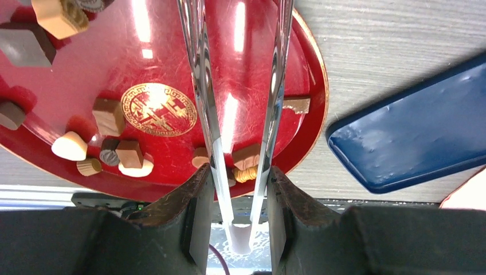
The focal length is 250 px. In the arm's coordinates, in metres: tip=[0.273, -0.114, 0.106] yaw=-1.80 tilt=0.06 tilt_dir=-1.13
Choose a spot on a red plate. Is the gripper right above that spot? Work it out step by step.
Red plate: at (125, 54)
Going straight down, the gripper lands at: (235, 80)
Offset right in the image ≈ -0.083 m
Offset up in the image ≈ 0.025 m
Image right, in the arm's axes = (cos(yaw), sin(yaw)) = (cos(-1.80), sin(-1.80)) = (-0.227, -0.974)
Image up, in the arm's axes = (-sin(yaw), cos(yaw)) = (0.974, -0.227)
Move = offset right × image right + offset up × image up = -0.083 × (-0.227, -0.974) + 0.025 × (0.974, -0.227) = (0.043, 0.075) m
Target = tip + move = (0.273, -0.114) + (0.043, 0.075) = (0.316, -0.039) m
Length of the move = √(0.043² + 0.075²) = 0.086 m
Lined up (within 0.02 m)? 0.086 ≥ 0.02, so no
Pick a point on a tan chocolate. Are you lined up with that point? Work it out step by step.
Tan chocolate: at (106, 108)
Going straight down, the gripper lands at: (235, 80)
Offset right in the image ≈ -0.113 m
Offset up in the image ≈ -0.021 m
Image right, in the arm's axes = (cos(yaw), sin(yaw)) = (cos(-1.80), sin(-1.80)) = (-0.227, -0.974)
Image up, in the arm's axes = (-sin(yaw), cos(yaw)) = (0.974, -0.227)
Move = offset right × image right + offset up × image up = -0.113 × (-0.227, -0.974) + (-0.021) × (0.974, -0.227) = (0.005, 0.115) m
Target = tip + move = (0.273, -0.114) + (0.005, 0.115) = (0.278, 0.001) m
Length of the move = √(0.005² + 0.115²) = 0.115 m
Lined up (within 0.02 m)? 0.115 ≥ 0.02, so no
